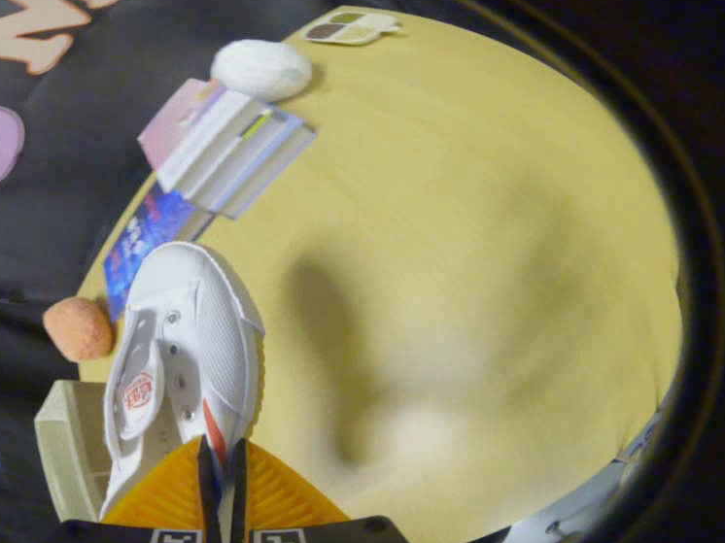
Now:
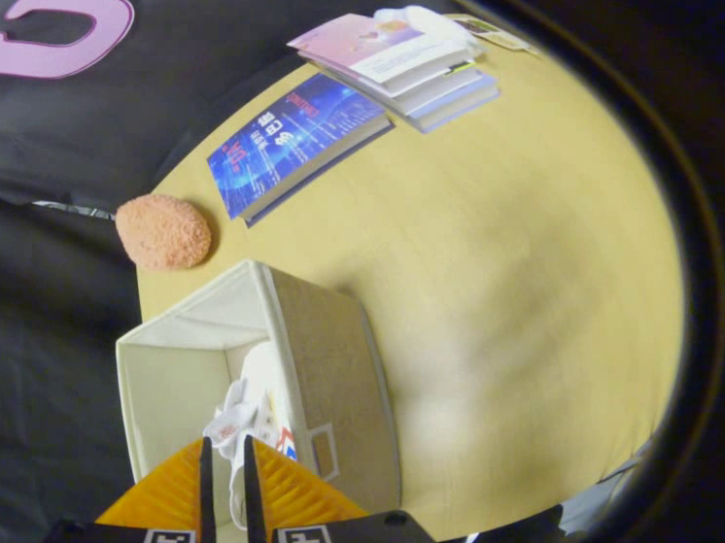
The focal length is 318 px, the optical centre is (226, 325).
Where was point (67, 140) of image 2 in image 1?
[6, 246]
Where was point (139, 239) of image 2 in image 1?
[58, 342]
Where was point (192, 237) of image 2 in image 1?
[92, 337]
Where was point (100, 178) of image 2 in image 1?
[38, 278]
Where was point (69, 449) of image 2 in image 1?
[44, 498]
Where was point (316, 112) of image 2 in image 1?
[157, 216]
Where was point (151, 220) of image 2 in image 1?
[63, 325]
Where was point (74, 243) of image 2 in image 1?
[30, 333]
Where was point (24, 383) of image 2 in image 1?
[3, 448]
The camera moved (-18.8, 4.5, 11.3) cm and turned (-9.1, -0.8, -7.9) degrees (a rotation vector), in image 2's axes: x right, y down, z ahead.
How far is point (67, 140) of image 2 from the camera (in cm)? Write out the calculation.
Match in image 1: (6, 246)
Lens distortion: too large to triangulate
Estimated depth ≈ 53.8 cm
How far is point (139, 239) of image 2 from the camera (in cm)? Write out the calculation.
Match in image 1: (58, 342)
Lens distortion: too large to triangulate
Estimated depth ≈ 46.2 cm
